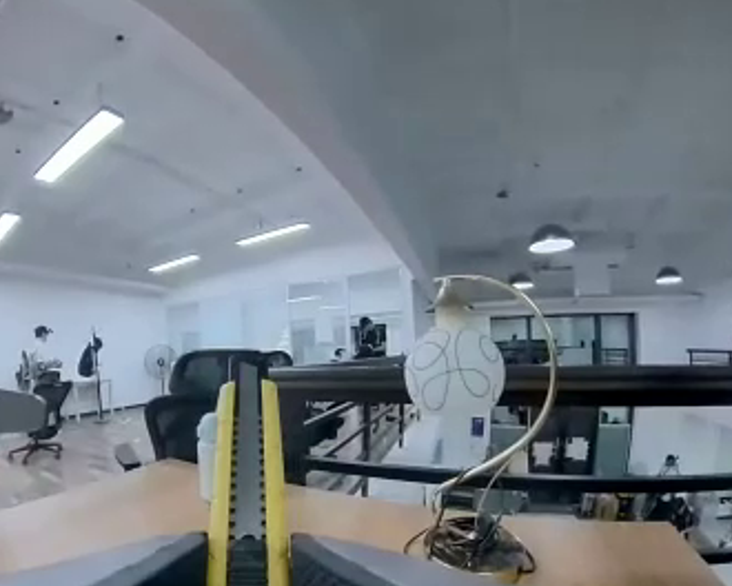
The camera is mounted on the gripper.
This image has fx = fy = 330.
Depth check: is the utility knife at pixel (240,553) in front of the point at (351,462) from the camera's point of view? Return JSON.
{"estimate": true}
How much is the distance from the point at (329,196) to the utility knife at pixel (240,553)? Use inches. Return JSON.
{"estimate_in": 190.3}
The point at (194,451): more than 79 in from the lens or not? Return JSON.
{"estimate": false}
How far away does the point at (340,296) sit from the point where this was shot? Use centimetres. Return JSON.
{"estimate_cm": 507.3}
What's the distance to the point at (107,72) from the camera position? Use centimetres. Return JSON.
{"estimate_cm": 217.4}
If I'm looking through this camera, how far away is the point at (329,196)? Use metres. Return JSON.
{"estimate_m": 4.681}
